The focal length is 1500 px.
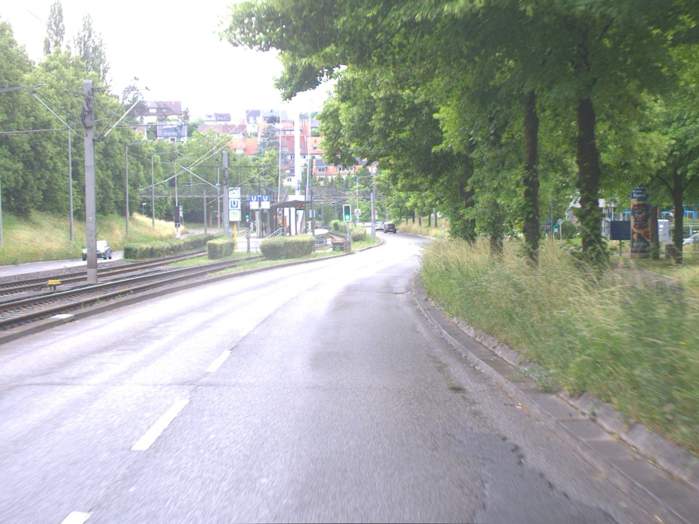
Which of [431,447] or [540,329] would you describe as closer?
[431,447]

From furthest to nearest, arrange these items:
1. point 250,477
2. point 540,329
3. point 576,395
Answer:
point 540,329
point 576,395
point 250,477

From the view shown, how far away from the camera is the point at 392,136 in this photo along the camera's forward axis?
4244 centimetres

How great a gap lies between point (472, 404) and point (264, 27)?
249 inches

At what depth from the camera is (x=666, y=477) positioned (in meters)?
9.34

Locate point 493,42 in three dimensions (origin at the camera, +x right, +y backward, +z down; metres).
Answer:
(1.74, -18.13, -2.64)

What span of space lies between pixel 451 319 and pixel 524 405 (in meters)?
13.2

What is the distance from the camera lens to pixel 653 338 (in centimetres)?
1035

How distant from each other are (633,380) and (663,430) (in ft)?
3.30

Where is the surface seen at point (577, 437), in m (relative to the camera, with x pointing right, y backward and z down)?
(1.74, -11.42, 1.33)

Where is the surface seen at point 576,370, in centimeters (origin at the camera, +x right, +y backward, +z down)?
(210, -1384, 99)

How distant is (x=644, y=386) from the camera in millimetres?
11060

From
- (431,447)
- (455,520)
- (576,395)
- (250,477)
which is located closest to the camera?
(455,520)

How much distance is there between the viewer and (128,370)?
17441mm

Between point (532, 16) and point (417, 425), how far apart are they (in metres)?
7.13

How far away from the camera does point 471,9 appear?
1651cm

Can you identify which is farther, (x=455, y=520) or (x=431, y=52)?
(x=431, y=52)

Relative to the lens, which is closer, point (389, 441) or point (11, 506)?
point (11, 506)

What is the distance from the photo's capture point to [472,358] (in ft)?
64.5

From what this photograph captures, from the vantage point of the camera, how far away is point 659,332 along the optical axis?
403 inches

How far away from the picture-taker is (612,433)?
11.3 metres

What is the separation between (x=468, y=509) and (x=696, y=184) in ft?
180

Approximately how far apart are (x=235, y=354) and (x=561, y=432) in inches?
317
